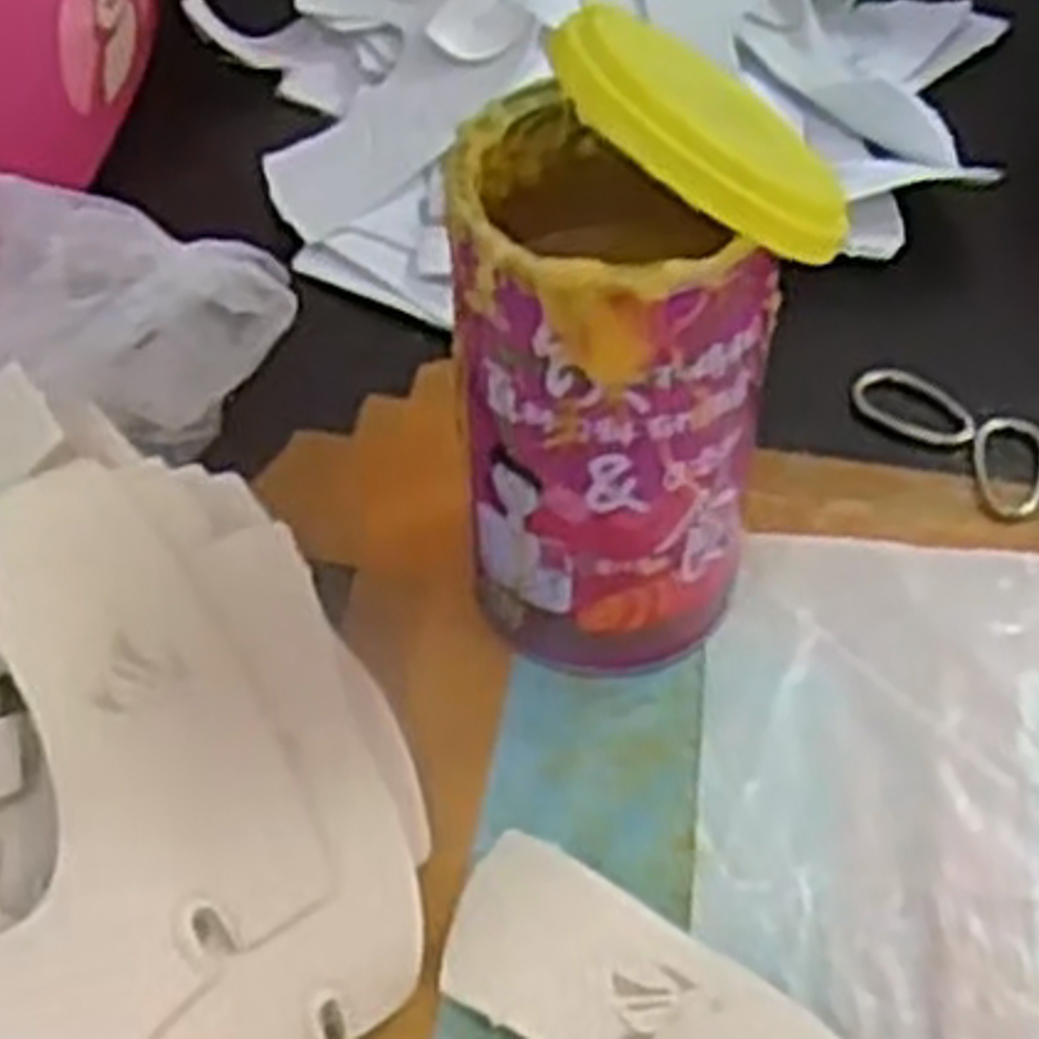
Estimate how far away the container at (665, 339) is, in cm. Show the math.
Opposite edges: (695, 48), (501, 634)
Real size ≈ 12.9 cm
Apparent size = sqrt((695 - 501)^2 + (634 - 48)^2) = 617 px
Focal length ≈ 1700 px
Depth = focal length * real size / apparent size = 1700 * 12.9 / 617 = 35.5 cm
